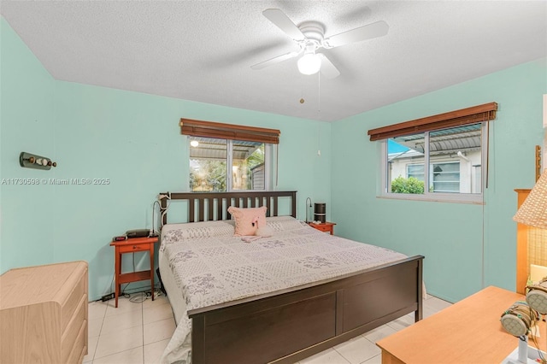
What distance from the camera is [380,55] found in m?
2.19

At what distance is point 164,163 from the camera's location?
330 centimetres

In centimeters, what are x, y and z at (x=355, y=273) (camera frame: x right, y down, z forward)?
(63, 70, 191)

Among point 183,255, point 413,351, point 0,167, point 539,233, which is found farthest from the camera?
point 183,255

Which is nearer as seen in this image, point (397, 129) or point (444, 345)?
point (444, 345)

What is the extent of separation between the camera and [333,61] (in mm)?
2311

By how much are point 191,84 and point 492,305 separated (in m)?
3.13

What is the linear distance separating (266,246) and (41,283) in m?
1.78

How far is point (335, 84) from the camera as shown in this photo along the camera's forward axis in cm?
283

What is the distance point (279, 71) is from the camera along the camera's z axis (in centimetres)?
251

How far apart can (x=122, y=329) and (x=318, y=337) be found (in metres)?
1.83

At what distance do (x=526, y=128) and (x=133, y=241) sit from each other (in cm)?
407

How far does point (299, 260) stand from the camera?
7.36 feet

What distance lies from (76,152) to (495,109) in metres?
4.45

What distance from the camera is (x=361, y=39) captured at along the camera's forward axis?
5.20 ft

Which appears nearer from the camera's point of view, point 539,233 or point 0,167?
point 539,233

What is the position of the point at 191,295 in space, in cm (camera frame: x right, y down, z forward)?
(-51, 71, 158)

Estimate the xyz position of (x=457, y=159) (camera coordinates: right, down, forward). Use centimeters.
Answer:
(218, -27, 298)

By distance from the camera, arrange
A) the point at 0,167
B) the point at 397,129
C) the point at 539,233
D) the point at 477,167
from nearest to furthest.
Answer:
1. the point at 539,233
2. the point at 0,167
3. the point at 477,167
4. the point at 397,129

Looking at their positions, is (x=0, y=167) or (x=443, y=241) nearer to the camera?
(x=0, y=167)

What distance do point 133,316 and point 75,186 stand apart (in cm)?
158

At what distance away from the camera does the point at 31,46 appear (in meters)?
2.05

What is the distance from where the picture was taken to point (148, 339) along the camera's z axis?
7.18 ft
